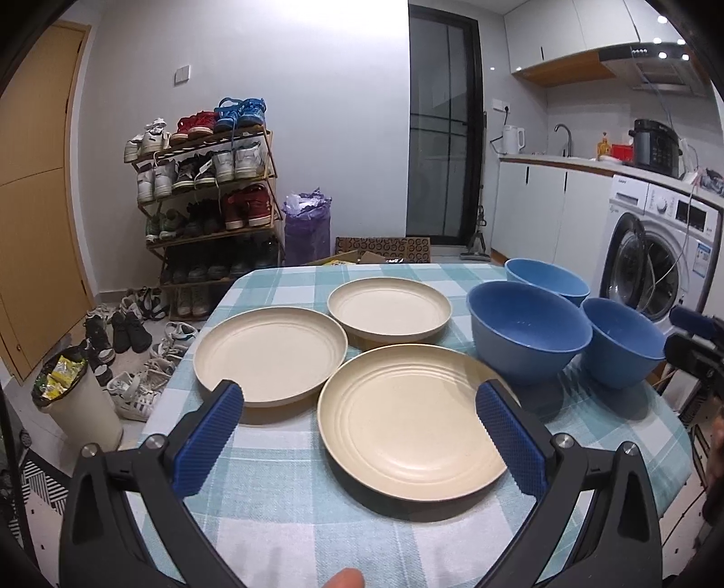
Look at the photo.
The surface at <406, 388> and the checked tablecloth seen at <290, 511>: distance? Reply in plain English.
The estimated distance from the checked tablecloth seen at <290, 511> to the surface at <406, 388> is 0.180 meters.
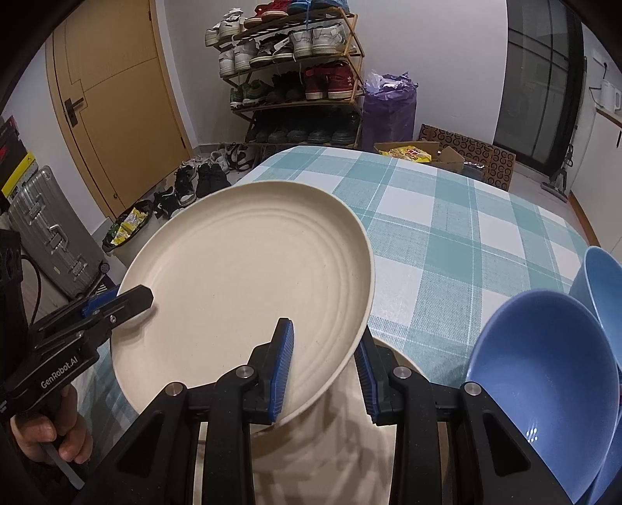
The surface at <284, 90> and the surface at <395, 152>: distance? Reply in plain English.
The estimated distance from the surface at <395, 152> to the surface at <284, 90> is 0.595 meters.
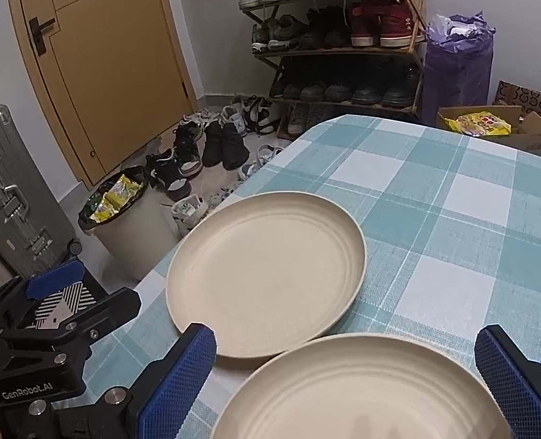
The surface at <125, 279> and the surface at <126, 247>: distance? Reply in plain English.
The estimated distance from the surface at <126, 247> to the surface at <125, 279> is 0.236 meters.
